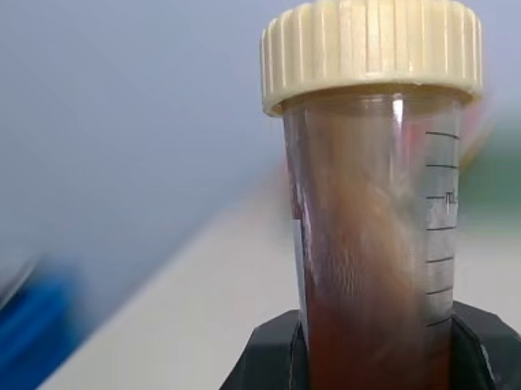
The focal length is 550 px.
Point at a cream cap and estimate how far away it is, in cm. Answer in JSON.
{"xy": [363, 38], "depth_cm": 6.7}
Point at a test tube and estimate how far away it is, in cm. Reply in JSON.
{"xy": [371, 77], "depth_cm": 6.8}
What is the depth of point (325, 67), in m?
0.069
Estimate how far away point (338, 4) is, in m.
0.067
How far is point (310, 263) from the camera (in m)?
0.080
